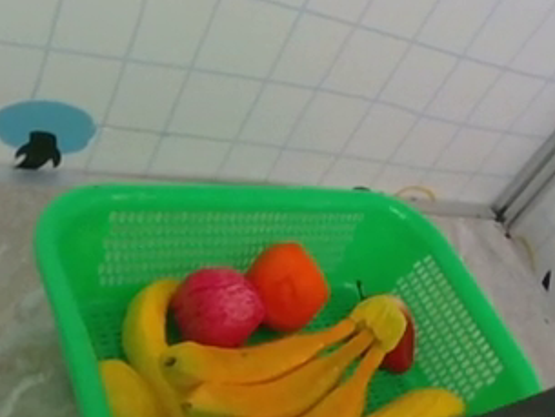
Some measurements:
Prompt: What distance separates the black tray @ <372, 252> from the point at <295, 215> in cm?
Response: Can't see any black tray.

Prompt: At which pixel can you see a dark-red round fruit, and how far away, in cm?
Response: <215, 306>, 53.3cm

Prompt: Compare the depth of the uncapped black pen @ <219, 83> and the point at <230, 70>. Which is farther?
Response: No uncapped black pen in this image.

